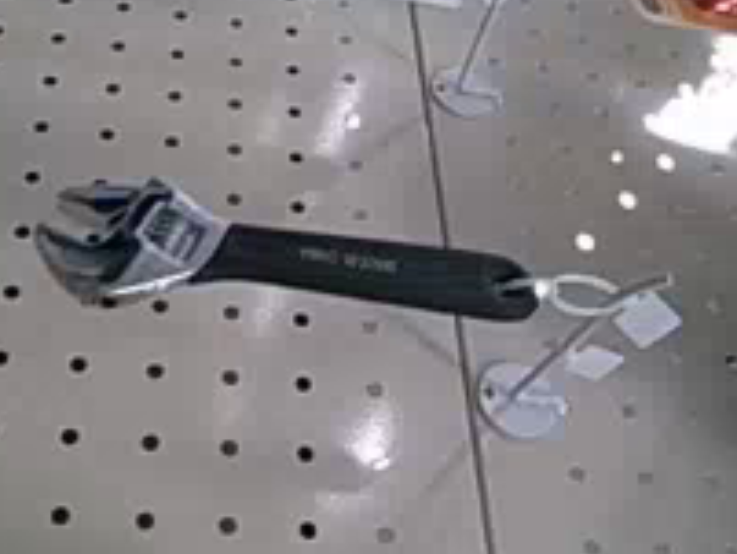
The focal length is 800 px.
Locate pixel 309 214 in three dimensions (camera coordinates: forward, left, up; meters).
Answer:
(0.357, 0.027, 0.028)

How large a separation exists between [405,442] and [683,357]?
144 millimetres

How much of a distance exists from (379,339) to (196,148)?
121 mm

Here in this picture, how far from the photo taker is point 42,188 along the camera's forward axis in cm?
32.0

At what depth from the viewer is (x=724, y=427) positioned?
0.364 meters

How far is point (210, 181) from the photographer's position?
35.0 cm

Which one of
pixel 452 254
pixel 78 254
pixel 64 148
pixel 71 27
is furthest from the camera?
pixel 71 27

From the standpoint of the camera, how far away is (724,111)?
0.488 meters

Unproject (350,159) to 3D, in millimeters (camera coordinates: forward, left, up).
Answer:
(383, 10, 55)

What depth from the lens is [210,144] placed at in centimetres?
36.2

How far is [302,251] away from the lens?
233 millimetres

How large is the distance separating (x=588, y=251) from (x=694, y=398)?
8.0 cm

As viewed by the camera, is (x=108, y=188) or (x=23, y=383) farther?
(x=23, y=383)

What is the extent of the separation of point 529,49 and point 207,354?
27.2 centimetres

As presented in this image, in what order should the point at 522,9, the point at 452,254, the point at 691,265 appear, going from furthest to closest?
the point at 522,9 > the point at 691,265 > the point at 452,254

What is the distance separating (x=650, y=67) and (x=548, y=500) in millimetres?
283

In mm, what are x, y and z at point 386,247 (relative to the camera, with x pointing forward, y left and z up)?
(241, -4, 8)

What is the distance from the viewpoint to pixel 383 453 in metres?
0.305

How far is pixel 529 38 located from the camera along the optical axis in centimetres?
47.5

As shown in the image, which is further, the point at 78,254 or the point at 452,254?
the point at 452,254

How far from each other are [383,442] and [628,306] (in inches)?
4.00

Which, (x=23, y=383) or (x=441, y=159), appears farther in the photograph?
(x=441, y=159)

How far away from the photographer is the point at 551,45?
0.476 m
